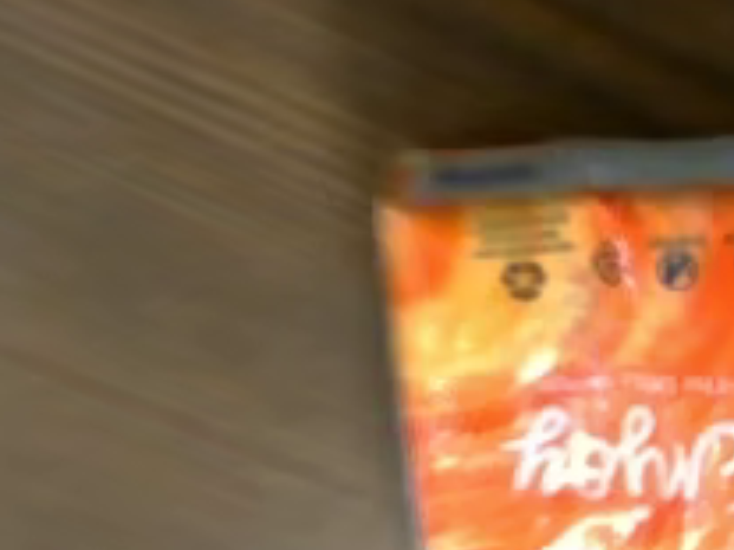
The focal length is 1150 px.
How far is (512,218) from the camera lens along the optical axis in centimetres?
12.5

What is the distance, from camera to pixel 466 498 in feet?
0.46

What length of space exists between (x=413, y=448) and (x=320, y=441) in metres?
0.04

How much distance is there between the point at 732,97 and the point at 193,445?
9.2 centimetres

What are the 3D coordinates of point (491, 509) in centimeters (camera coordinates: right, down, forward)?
(1.5, 2.9, 13.9)

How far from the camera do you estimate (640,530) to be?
13.8 centimetres

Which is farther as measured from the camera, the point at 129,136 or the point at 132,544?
the point at 132,544

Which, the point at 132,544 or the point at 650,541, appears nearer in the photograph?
the point at 650,541

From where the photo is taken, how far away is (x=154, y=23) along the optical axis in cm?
14.8

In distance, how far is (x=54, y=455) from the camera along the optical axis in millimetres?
178

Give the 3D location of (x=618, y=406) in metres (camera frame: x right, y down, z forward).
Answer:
(0.029, 0.015, 0.131)

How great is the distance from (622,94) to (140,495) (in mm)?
94

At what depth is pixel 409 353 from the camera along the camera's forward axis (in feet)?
0.43

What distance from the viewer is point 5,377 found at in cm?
17.3

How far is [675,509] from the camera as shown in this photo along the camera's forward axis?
136 millimetres

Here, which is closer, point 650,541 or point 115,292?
point 650,541

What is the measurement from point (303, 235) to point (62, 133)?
34 millimetres

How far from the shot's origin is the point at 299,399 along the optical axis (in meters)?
0.17

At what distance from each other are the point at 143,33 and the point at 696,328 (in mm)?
77

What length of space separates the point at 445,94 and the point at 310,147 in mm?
19

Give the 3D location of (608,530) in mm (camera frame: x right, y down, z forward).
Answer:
(30, 31, 138)
